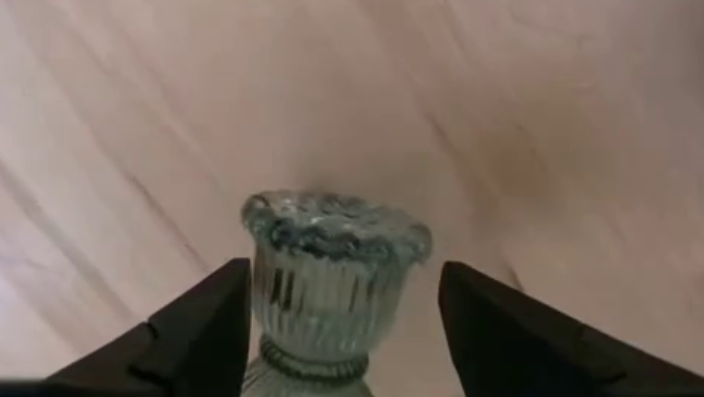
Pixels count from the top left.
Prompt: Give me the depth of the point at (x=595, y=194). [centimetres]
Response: 12.0 centimetres

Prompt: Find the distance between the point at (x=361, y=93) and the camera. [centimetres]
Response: 10.9 centimetres

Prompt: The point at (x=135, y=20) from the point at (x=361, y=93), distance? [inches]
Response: 2.0 inches

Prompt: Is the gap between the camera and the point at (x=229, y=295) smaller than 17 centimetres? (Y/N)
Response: Y

